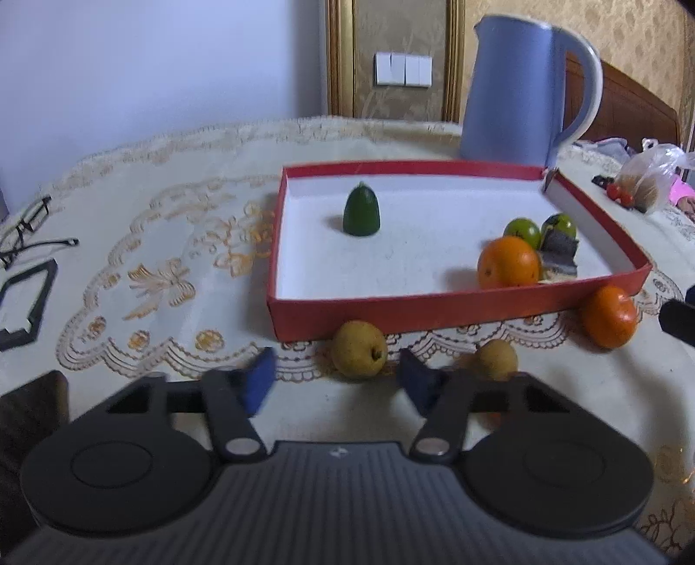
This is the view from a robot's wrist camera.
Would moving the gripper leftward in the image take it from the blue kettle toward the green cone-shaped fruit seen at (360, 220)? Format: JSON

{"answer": "yes"}

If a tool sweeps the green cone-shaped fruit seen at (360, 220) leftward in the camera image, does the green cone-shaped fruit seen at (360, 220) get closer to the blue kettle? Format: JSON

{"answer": "no"}

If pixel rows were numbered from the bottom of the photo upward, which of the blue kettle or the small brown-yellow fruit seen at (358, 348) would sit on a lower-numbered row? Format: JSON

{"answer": "the small brown-yellow fruit"}

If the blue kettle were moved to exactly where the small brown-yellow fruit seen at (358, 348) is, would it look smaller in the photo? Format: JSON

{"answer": "no"}

